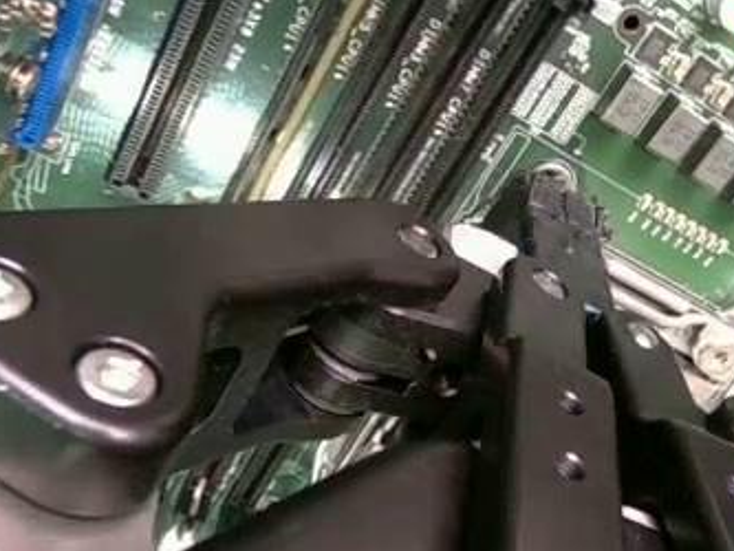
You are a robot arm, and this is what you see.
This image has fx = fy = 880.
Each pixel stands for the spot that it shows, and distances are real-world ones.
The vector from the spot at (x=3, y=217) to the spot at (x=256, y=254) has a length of 2.5 centimetres.
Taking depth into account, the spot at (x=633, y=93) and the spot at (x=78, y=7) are 9.1 centimetres apart.
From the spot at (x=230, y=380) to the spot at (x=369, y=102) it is 7.5 centimetres.
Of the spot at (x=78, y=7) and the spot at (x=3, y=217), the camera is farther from the spot at (x=78, y=7).
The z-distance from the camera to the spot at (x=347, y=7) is 15.2 centimetres.
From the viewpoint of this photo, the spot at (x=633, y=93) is 15.0 centimetres away.
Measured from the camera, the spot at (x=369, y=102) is 15.8 centimetres away.
